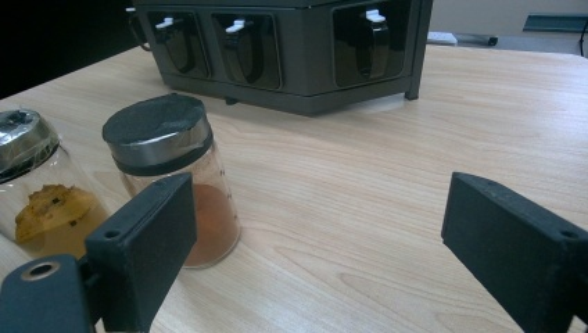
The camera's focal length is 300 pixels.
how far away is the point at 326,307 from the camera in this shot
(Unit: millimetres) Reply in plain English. The depth is 186mm.
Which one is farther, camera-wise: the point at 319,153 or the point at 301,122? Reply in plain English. I'd go with the point at 301,122.
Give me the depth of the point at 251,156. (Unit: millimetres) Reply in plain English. The depth is 310mm.
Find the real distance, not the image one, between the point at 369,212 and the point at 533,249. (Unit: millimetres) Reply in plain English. I'd say 175mm.
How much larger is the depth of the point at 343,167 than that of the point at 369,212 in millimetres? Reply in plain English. 44mm, approximately.
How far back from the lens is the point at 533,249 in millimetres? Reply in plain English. 66mm or so.
